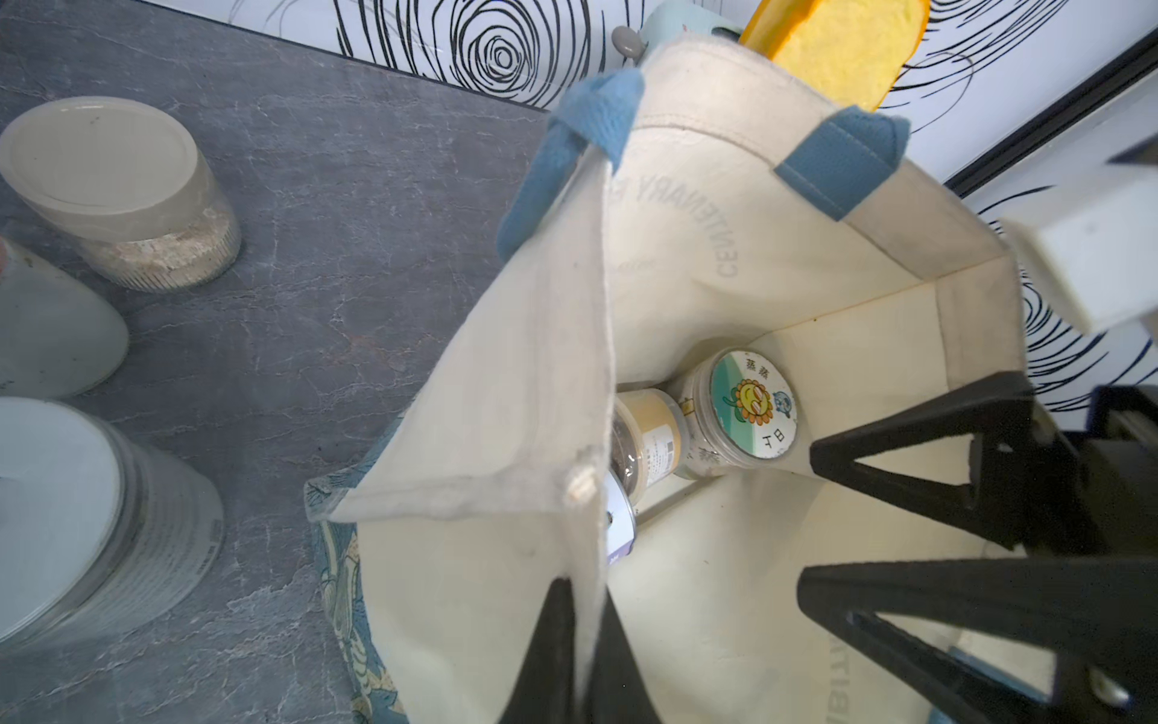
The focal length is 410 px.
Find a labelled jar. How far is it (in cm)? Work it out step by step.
Pixel: (737, 400)
Endpoints: (684, 418), (794, 400)
Size in the image = sqrt((794 - 684)^2 + (418 - 400)^2) = 111 px
Real size: about 7.9 cm
Distance from the camera = focal length * real size / size in the image = 410 * 7.9 / 111 = 29.2 cm
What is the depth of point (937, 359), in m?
0.21
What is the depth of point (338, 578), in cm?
23.7
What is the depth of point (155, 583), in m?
0.18
